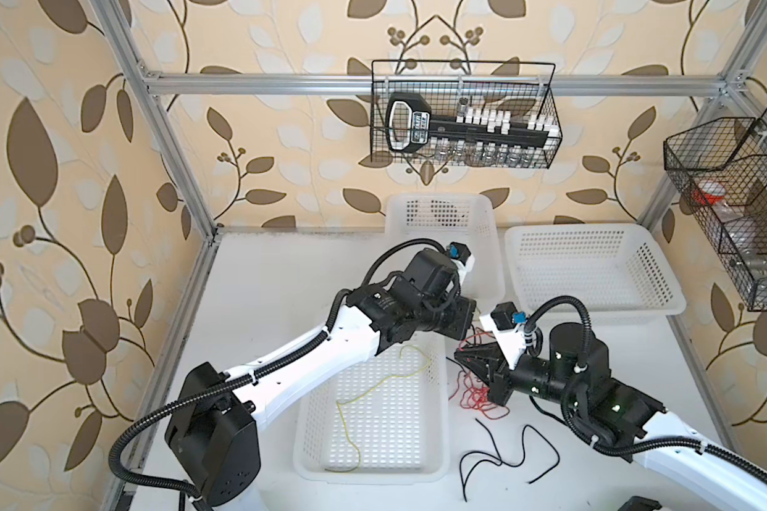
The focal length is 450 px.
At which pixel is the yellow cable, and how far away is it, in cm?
(417, 371), 94.9 cm
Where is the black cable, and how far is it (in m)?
(470, 458), 0.840 m
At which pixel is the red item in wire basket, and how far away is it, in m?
(712, 199), 0.821 m
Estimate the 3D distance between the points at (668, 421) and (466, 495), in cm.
39.6
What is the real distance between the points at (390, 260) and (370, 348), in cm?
23.1
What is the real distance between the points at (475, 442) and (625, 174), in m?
0.740
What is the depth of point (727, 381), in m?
0.956
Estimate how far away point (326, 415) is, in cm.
88.8
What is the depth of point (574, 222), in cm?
122.9
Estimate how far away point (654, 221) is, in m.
1.194
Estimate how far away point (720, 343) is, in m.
0.972
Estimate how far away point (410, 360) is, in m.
0.983
